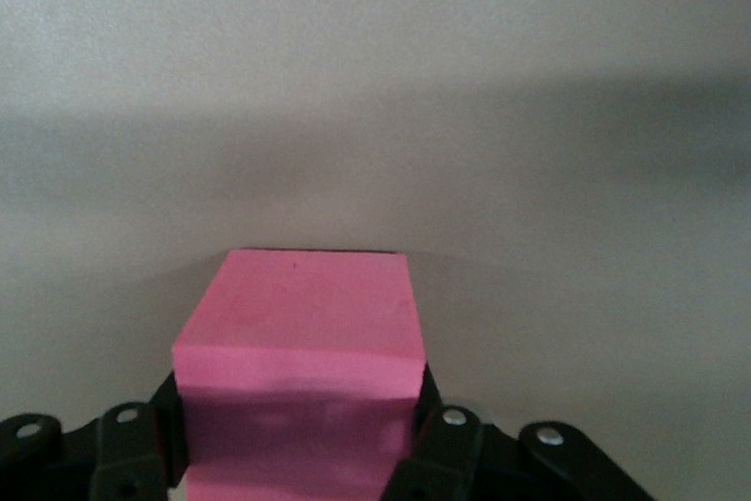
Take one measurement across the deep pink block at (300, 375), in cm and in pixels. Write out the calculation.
Actual span: about 6.0 cm
Edges: (176, 375), (421, 375)
Span in pixels = 421 - 176 = 245 px
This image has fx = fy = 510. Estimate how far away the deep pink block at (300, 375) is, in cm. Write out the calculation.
Distance from the camera = focal length * actual span / span in pixels = 510 * 6.0 / 245 = 12.5 cm
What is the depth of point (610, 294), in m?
0.180
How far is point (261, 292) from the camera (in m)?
0.145
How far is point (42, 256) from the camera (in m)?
0.175
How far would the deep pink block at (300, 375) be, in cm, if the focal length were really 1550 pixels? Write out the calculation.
Distance from the camera = focal length * actual span / span in pixels = 1550 * 6.0 / 245 = 38.0 cm
